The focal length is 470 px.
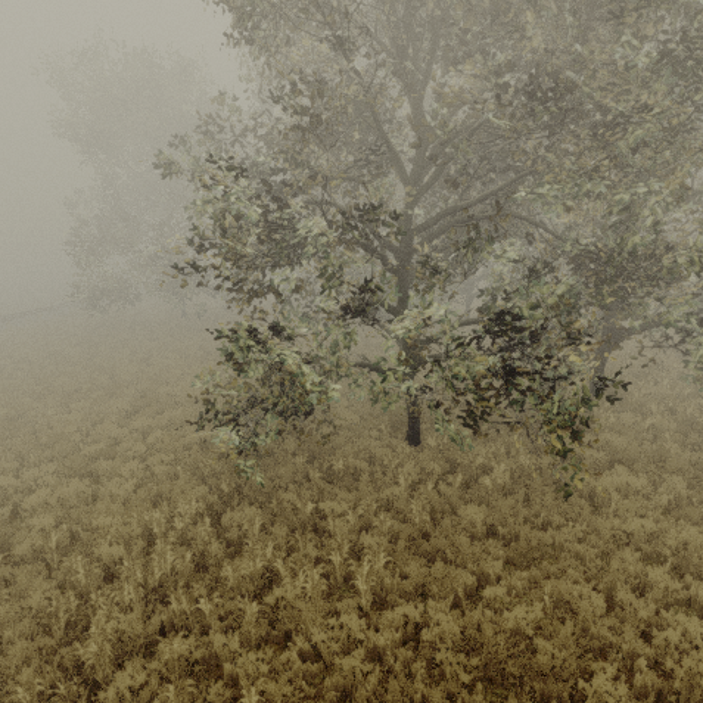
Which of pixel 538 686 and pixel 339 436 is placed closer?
pixel 538 686

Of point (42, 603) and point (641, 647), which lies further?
point (42, 603)

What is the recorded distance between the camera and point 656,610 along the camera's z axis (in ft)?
22.9

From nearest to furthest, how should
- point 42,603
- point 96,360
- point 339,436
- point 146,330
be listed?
point 42,603, point 339,436, point 96,360, point 146,330

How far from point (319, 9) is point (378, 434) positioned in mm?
9389

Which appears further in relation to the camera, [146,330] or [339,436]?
[146,330]

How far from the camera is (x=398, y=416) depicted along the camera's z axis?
14.3 meters

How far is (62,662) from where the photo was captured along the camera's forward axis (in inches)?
231

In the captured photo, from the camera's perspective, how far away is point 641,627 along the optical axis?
6406 millimetres

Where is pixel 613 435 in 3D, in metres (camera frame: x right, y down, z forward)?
(6.24, 2.01, 11.29)

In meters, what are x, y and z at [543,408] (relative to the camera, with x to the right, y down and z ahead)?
(2.91, 0.88, 7.20)

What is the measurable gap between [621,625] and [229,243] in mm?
8492

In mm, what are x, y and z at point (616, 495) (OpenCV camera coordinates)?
(5170, 2829, 9231)

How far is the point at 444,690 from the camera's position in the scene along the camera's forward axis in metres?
5.83

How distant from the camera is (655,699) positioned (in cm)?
548

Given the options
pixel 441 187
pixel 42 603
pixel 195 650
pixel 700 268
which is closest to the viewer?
pixel 195 650

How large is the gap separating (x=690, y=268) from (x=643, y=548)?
4752 millimetres

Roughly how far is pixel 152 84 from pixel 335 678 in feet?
101

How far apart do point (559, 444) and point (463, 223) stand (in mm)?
5725

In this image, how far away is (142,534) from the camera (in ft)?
29.7

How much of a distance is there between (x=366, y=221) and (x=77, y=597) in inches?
312

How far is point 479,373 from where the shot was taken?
738cm

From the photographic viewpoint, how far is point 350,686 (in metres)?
5.85
